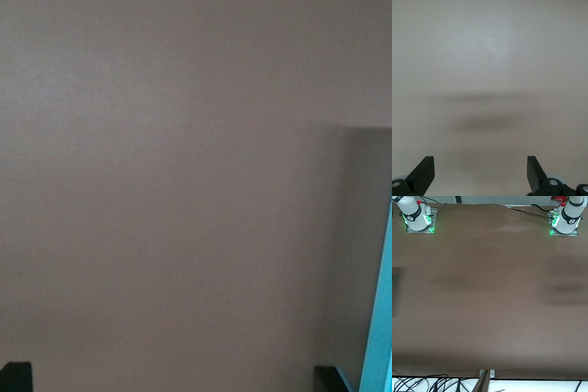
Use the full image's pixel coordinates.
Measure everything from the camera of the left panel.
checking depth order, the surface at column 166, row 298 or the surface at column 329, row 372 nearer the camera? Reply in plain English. Looks like the surface at column 329, row 372.
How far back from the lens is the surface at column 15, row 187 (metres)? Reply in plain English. It's about 0.498 meters away.
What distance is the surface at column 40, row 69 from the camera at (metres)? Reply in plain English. The camera is 0.494 meters from the surface at column 40, row 69.
